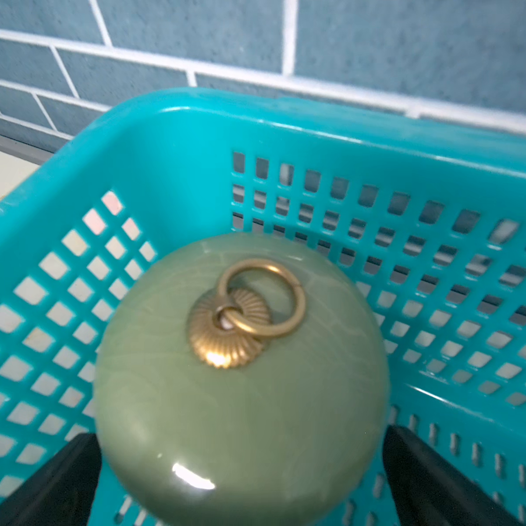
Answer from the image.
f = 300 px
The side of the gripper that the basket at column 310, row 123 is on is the right.
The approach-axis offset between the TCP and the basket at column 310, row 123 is 5.3 cm.
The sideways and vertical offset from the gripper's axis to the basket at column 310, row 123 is 2.7 cm right and 8.4 cm up.
